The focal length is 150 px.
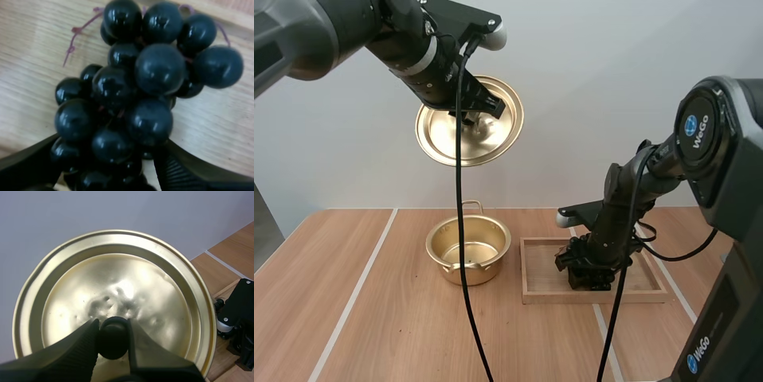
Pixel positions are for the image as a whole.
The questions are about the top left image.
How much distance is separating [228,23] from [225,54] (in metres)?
0.05

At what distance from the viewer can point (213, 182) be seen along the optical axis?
51 millimetres

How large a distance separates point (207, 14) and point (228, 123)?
8.2cm

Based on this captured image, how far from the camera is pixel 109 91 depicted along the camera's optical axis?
66 millimetres

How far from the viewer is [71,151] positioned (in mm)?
72

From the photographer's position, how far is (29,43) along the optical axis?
0.388 ft

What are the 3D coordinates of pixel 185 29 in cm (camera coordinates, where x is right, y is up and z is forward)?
(3.0, 3.6, 8.0)

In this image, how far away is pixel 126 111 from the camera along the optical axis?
0.07 m

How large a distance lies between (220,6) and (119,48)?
7.5 cm

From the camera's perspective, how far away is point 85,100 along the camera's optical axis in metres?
0.08

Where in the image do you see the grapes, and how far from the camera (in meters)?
[139,99], 0.070 meters

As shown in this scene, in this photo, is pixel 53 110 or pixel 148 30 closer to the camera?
pixel 148 30

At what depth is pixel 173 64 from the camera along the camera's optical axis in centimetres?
5.8

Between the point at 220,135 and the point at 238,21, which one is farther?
the point at 220,135

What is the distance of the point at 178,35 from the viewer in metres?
0.08

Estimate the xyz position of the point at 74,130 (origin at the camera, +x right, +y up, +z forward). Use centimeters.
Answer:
(-2.4, -1.5, 6.9)

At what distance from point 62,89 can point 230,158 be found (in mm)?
135

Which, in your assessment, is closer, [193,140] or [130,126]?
[130,126]
